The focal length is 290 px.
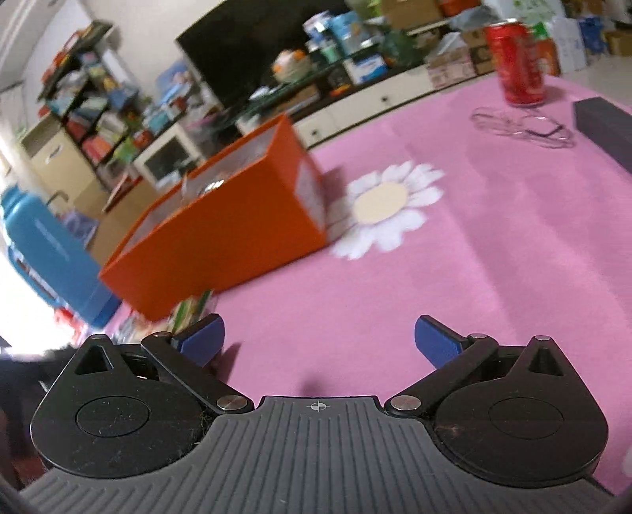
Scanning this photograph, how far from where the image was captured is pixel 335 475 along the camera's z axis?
0.129 feet

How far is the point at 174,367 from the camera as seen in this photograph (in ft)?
0.232

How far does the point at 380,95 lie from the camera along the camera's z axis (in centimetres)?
131.6

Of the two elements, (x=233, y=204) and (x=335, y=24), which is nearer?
(x=233, y=204)

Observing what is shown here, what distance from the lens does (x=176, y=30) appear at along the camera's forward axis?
150.6cm

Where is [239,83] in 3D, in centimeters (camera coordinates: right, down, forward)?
(-51.5, -103.3, 155.4)

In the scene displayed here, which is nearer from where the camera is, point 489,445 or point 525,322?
point 489,445

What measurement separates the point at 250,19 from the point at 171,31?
31.05 inches

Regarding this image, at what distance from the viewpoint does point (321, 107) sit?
1381mm

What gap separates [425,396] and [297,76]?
160.9cm

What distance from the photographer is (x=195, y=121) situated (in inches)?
60.50

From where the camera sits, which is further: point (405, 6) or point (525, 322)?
point (405, 6)

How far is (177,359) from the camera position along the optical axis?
0.075 meters

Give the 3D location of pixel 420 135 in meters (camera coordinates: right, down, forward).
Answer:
(0.126, -0.150, 0.346)

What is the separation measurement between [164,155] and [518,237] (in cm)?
198.9

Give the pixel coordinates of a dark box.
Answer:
[604, 131]

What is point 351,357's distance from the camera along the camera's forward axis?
0.178m

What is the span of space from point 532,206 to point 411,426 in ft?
0.667
